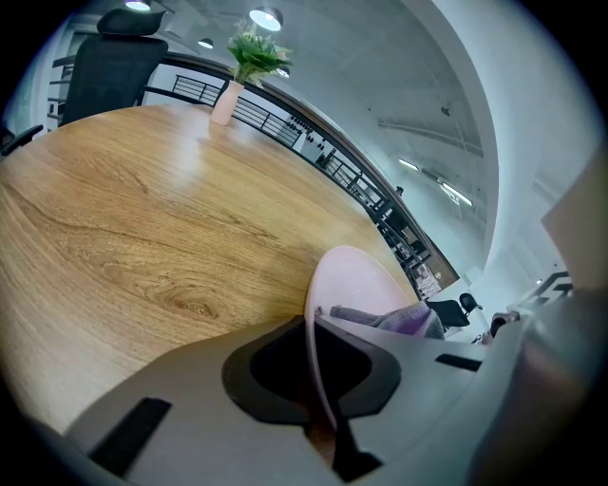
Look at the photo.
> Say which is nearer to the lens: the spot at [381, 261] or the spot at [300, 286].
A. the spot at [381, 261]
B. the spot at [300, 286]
B.
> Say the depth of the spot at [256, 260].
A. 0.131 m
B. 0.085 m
A.
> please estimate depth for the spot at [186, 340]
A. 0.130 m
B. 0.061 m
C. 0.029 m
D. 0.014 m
B.
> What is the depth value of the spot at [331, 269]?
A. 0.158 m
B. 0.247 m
A.
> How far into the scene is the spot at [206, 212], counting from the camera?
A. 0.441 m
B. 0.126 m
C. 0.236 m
B.
